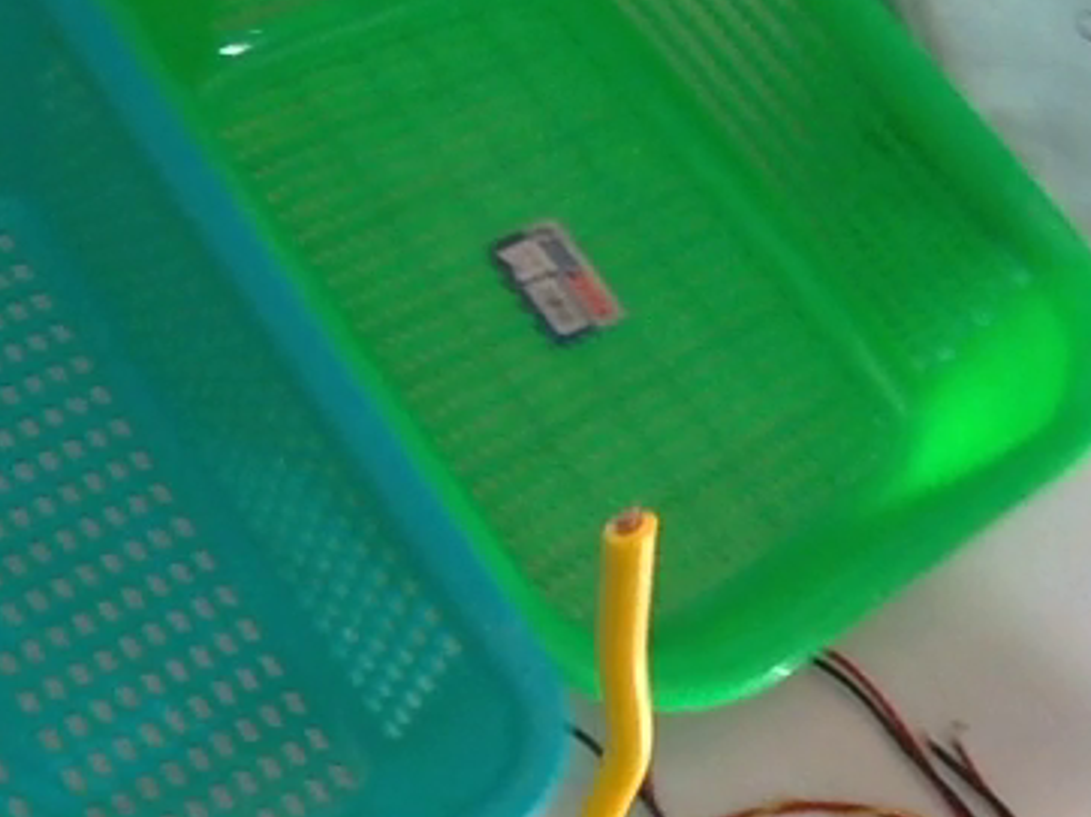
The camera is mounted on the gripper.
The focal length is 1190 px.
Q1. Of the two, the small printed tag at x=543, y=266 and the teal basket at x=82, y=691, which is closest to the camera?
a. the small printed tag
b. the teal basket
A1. b. the teal basket

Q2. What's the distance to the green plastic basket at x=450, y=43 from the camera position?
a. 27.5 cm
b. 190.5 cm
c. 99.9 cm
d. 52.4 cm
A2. d. 52.4 cm

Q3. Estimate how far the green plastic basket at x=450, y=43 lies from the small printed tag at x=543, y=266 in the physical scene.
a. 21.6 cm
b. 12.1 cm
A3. b. 12.1 cm

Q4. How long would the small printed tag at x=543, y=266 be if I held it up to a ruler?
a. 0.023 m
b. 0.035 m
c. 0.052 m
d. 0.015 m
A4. c. 0.052 m

